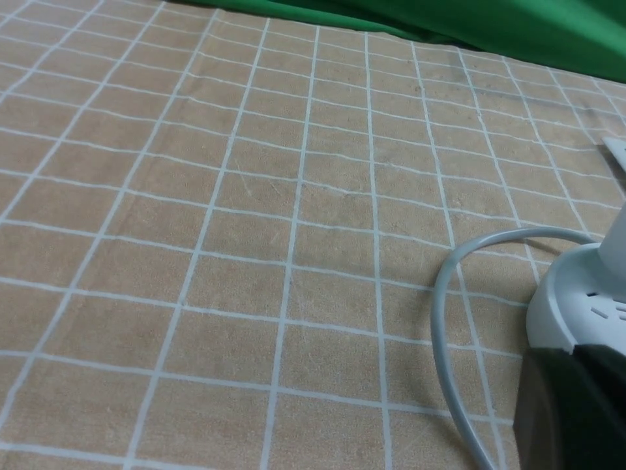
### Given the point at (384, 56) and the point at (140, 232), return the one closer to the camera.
point at (140, 232)

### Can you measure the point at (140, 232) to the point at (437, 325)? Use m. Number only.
0.178

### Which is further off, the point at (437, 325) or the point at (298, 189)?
point at (298, 189)

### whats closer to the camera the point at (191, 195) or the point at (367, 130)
point at (191, 195)

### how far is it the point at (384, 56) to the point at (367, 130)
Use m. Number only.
0.166

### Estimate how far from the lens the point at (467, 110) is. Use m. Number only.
0.541

